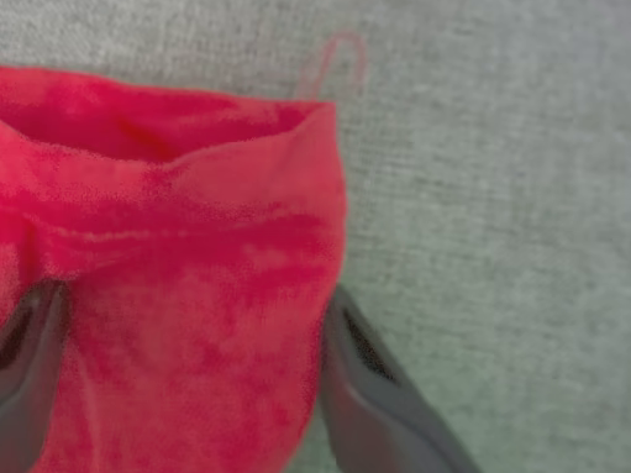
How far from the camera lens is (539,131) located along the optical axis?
134 mm

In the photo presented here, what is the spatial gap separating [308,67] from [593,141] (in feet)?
0.194

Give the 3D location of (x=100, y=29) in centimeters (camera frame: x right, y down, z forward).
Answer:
(-4.4, -4.3, 11.9)

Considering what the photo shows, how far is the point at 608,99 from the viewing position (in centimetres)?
13.7

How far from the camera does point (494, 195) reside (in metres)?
0.130

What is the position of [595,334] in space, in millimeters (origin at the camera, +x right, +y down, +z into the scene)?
(53, 19, 129)

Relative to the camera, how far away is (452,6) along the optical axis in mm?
133

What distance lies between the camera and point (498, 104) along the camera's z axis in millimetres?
132

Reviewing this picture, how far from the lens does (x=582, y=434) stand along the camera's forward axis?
12.5 cm

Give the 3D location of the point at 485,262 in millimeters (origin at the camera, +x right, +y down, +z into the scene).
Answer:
(32, 5, 128)

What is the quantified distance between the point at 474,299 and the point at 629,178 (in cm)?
4.1

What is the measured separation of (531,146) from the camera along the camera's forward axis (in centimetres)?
13.3

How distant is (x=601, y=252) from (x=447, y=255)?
0.031 metres

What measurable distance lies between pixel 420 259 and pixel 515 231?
0.020 meters

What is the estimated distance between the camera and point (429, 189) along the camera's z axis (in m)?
0.128

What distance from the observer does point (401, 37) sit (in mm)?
131

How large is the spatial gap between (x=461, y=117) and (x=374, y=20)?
0.026 meters
